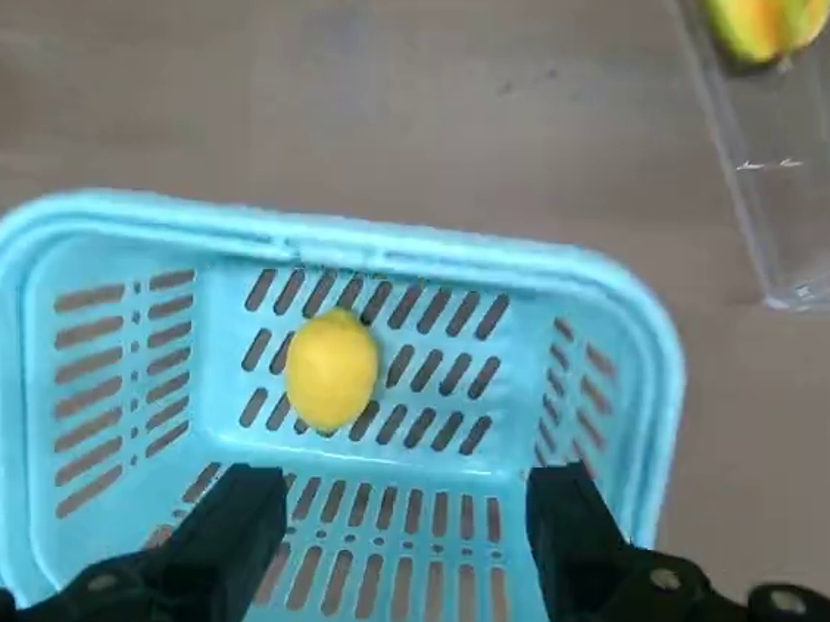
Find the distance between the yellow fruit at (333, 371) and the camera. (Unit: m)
0.378 metres.

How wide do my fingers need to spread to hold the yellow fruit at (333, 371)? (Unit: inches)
2.7 inches.

